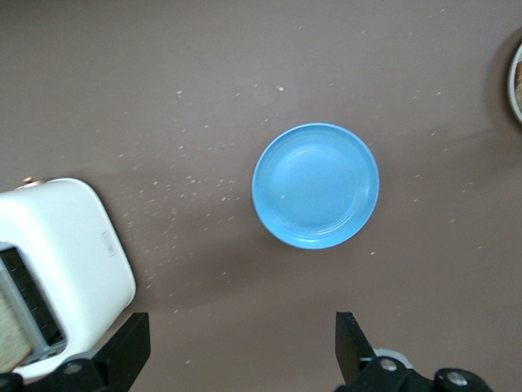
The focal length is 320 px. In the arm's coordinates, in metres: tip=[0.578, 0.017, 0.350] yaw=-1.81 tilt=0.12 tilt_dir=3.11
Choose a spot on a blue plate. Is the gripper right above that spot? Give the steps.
Blue plate: pixel (316, 185)
Going straight down, the gripper lands at: (251, 195)
Error right in the picture ≈ 0.104 m
Error up in the picture ≈ 0.010 m
Picture right, in the arm's axes = (cos(yaw), sin(yaw)) = (cos(-1.81), sin(-1.81)) = (-0.237, -0.972)
Picture up, in the arm's axes = (-sin(yaw), cos(yaw)) = (0.972, -0.237)
Move = error right × picture right + error up × picture up = 0.104 × (-0.237, -0.972) + 0.010 × (0.972, -0.237) = (-0.015, -0.103) m
Goal = tip + move = (0.578, 0.017) + (-0.015, -0.103) = (0.563, -0.086) m
Length of the move = √((-0.015)² + (-0.103)²) = 0.104 m
Lined up (within 0.02 m)? 0.104 ≥ 0.02, so no
